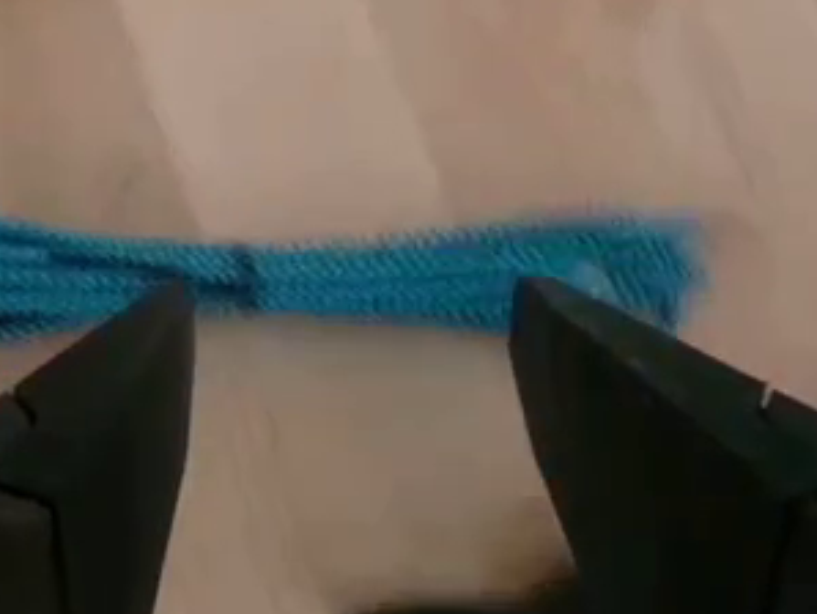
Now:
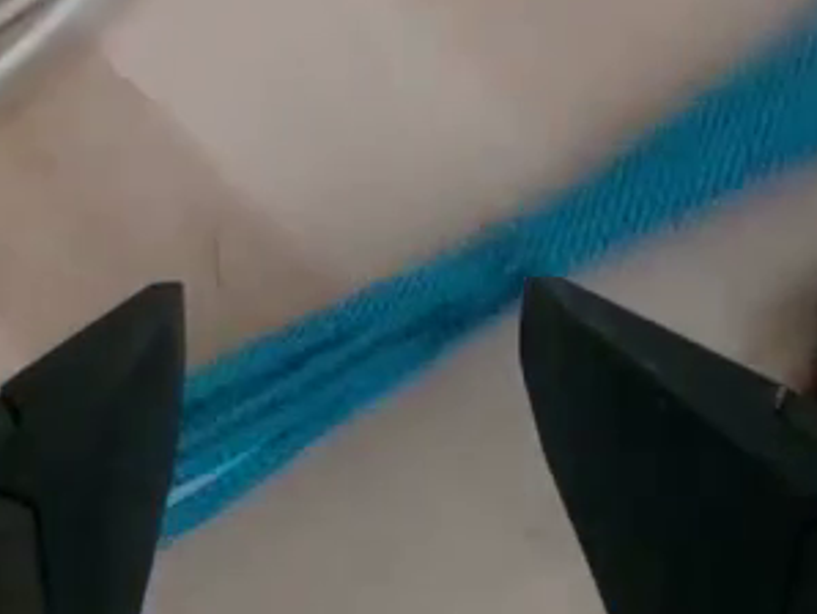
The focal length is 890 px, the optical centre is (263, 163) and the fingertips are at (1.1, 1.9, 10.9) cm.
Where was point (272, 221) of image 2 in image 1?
[190, 181]
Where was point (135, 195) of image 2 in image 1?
[78, 106]
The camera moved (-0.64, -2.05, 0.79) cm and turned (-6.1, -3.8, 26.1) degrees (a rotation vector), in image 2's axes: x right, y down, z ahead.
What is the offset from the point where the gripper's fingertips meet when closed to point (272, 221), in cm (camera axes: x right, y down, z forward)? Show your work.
In image 1: (190, 181)
Lens distortion: small
Without the rotation = (190, 181) rotated by (6.1, 3.8, -26.1) degrees = (241, 106)
Parallax in y = 106 − 221 = -115 px
Pixels from centre = 106 − 163 = -57 px
Depth = (focal length × move down − pixels from centre × move ahead) / parallax = (890 × (-2.05) − (-57) × 0.79) / (-115) = (-1824.5 − (-45.03)) / (-115) = -1779.47 / (-115) = 15.5 cm
Right of the camera = (x − centre x) × depth / focal length = (272 − 263) × 15.5 / 890 = 0.2 cm
Down from the camera = (y − centre y) × depth / focal length = (221 − 163) × 15.5 / 890 = 1.0 cm
Offset = (right, down, depth) − fingertips = (0.2, 1.0, 15.5) − (1.1, 1.9, 10.9) = (-0.9, -0.9, 4.6) cm
Is that point where the fingertips would close? no
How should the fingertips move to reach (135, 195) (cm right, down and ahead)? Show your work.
In image 1: (78, 106)
Lens distortion: small
Without the rotation = (78, 106) rotated by (6.1, 3.8, -26.1) degrees = (108, 89)
Parallax in y = 89 − 195 = -106 px
Pixels from centre = 89 − 163 = -74 px
Depth = (focal length × move down − pixels from centre × move ahead) / parallax = (890 × (-2.05) − (-74) × 0.79) / (-106) = (-1824.5 − (-58.46)) / (-106) = -1766.04 / (-106) = 16.7 cm
Right of the camera = (x − centre x) × depth / focal length = (135 − 263) × 16.7 / 890 = -2.4 cm
Down from the camera = (y − centre y) × depth / focal length = (195 − 163) × 16.7 / 890 = 0.6 cm
Offset = (right, down, depth) − fingertips = (-2.4, 0.6, 16.7) − (1.1, 1.9, 10.9) = (-3.5, -1.3, 5.8) cm
Is that point where the fingertips would close? no
